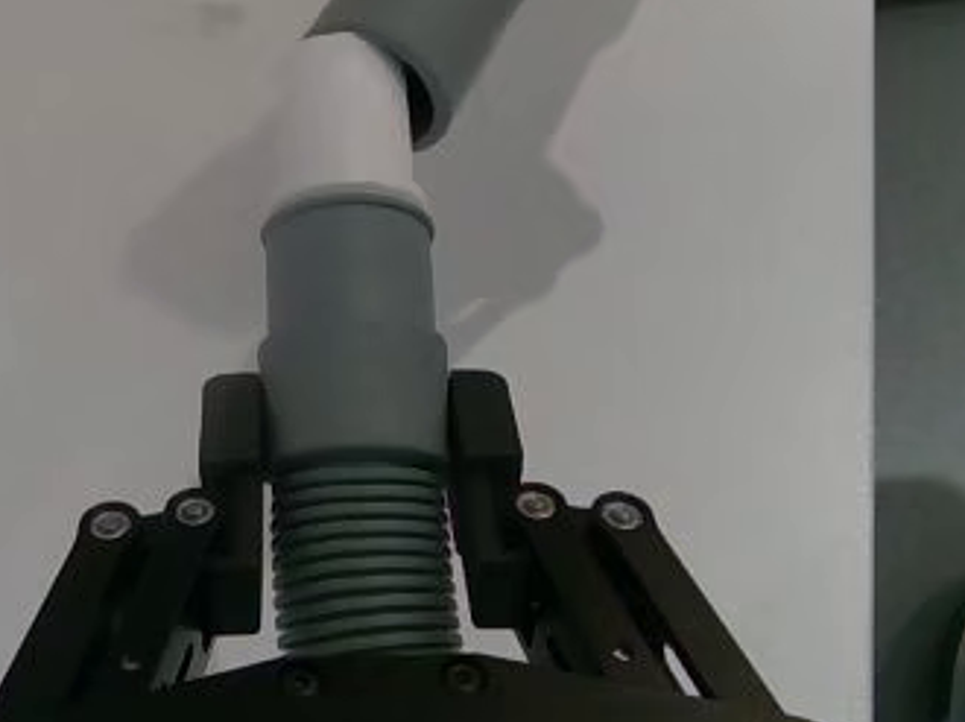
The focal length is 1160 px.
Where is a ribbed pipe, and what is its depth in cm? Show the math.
Location: (361, 536)
Endpoints: (273, 562), (445, 555)
Size in the image = sqrt((445 - 273)^2 + (562 - 555)^2) = 172 px
Real size ≈ 2.4 cm
Depth = focal length * real size / size in the image = 1160 * 2.4 / 172 = 16.2 cm
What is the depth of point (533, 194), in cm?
32.3
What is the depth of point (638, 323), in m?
0.30
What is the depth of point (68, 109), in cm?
39.8
